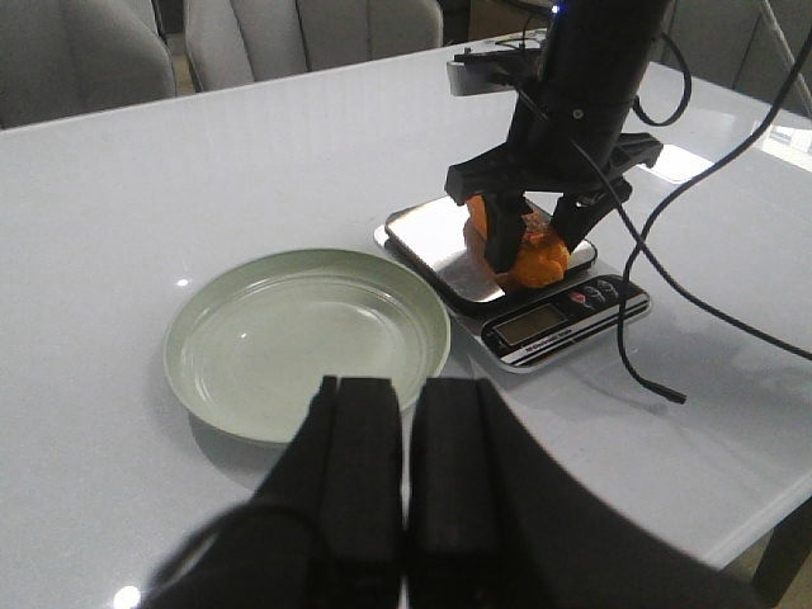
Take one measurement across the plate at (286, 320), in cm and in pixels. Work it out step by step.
Real size ≈ 19.2 cm
Opposite edges: (169, 380), (440, 302)
Apparent size = sqrt((440 - 169)^2 + (380 - 302)^2) = 282 px
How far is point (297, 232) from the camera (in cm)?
58.7
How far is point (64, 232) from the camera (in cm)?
58.2
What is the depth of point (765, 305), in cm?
51.1
